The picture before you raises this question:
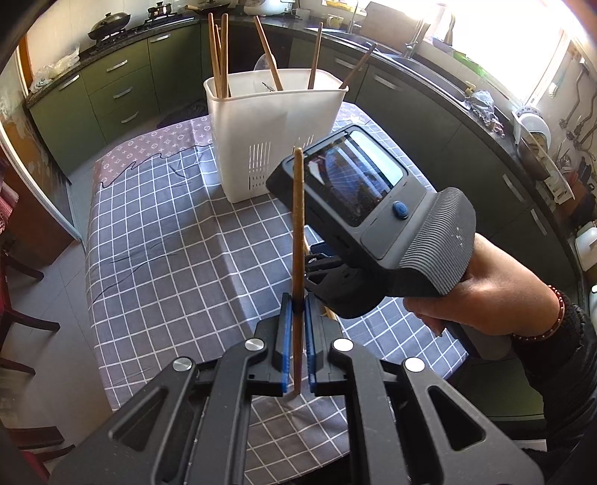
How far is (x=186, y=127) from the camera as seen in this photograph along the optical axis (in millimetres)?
366

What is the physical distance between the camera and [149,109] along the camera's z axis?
4.020ft

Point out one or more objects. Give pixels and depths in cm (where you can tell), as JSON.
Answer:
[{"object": "grey checked cloth", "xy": [168, 242], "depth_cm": 26.0}, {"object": "white slotted utensil holder", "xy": [274, 130], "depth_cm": 21.6}, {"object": "wooden chopstick", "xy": [297, 238]}]

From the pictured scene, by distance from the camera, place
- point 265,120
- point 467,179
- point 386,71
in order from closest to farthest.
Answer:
point 265,120 < point 386,71 < point 467,179

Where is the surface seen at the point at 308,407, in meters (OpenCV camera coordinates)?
(0.012, 0.173, 0.199)

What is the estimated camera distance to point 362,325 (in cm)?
25.2

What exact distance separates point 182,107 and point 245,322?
6.324 ft

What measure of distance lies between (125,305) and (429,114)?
37.97 inches

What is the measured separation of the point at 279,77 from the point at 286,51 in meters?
0.953

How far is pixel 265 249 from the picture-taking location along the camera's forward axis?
0.909 feet

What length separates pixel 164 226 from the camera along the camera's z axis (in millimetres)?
269

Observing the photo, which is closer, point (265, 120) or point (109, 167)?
point (265, 120)

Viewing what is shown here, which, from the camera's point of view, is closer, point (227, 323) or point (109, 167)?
point (227, 323)

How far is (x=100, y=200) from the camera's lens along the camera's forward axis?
0.268 meters

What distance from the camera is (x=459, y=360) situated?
0.238 m

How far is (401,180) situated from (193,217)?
252 millimetres

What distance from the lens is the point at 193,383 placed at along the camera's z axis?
61 mm

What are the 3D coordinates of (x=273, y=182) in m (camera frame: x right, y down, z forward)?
(-0.014, -0.037, 0.134)
